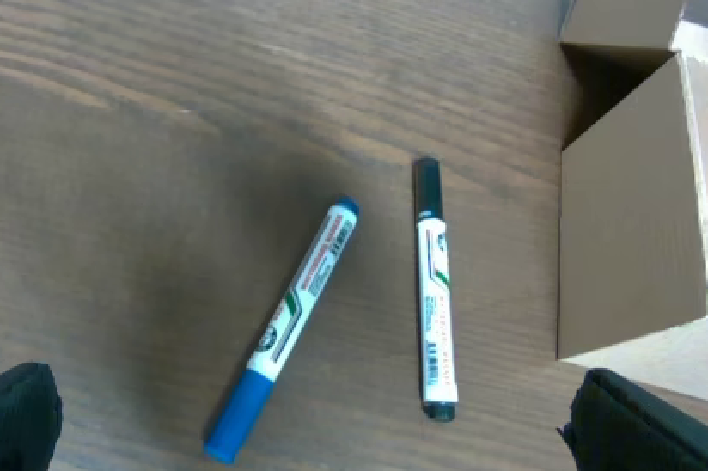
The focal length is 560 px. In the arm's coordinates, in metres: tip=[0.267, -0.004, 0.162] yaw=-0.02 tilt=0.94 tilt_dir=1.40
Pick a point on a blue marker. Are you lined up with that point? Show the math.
Blue marker: at (244, 406)
Where the gripper would land if it went straight down: (230, 446)
Error right in the image ≈ 0.005 m
Error up in the image ≈ 0.016 m
Image right, in the arm's axes = (cos(yaw), sin(yaw)) = (cos(-0.02), sin(-0.02)) = (1.000, -0.020)
Image up, in the arm's axes = (-sin(yaw), cos(yaw)) = (0.020, 1.000)
Move = error right × image right + error up × image up = 0.005 × (1.000, -0.020) + 0.016 × (0.020, 1.000) = (0.005, 0.016) m
New position = tip + move = (0.267, -0.004) + (0.005, 0.016) = (0.272, 0.012) m
Distance to move = √(0.005² + 0.016²) = 0.017 m
Lined up (within 0.02 m)? 0.017 < 0.02, so yes
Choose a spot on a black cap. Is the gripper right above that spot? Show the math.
Black cap: at (428, 171)
Where the gripper would land if it went straight down: (230, 446)
Error right in the image ≈ 0.100 m
Error up in the image ≈ 0.146 m
Image right, in the arm's axes = (cos(yaw), sin(yaw)) = (cos(-0.02), sin(-0.02)) = (1.000, -0.020)
Image up, in the arm's axes = (-sin(yaw), cos(yaw)) = (0.020, 1.000)
Move = error right × image right + error up × image up = 0.100 × (1.000, -0.020) + 0.146 × (0.020, 1.000) = (0.103, 0.144) m
New position = tip + move = (0.267, -0.004) + (0.103, 0.144) = (0.370, 0.140) m
Distance to move = √(0.103² + 0.144²) = 0.177 m
Lined up (within 0.02 m)? 0.177 ≥ 0.02, so no
